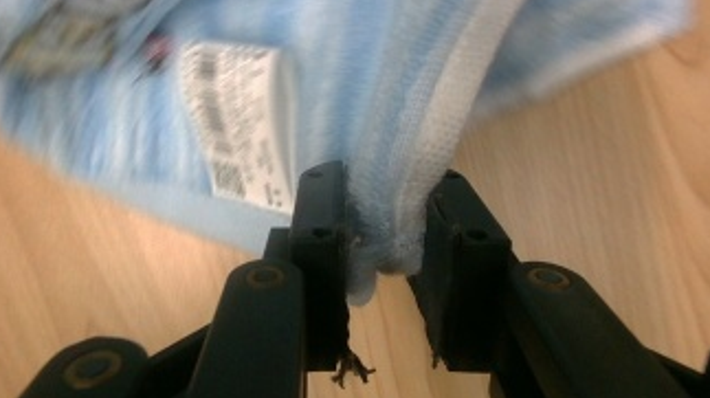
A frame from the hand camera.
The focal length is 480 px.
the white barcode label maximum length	49 millimetres
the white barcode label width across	31 millimetres
